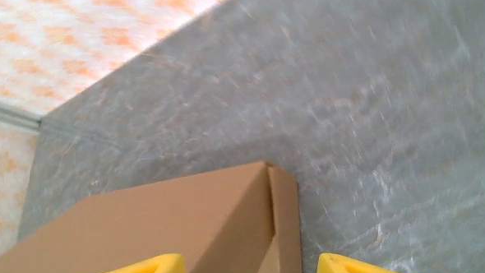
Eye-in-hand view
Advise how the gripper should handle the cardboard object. Grip it gently by an edge or flap so the cardboard doesn't crush.
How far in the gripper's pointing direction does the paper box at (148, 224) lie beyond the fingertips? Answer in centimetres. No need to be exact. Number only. 13
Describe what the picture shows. A brown cardboard box sits on a mottled grey surface, with yellow gripper tips at the bottom edge and an orange-and-white patterned surface in the upper left.
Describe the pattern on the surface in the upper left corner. Blurry orange patches on white
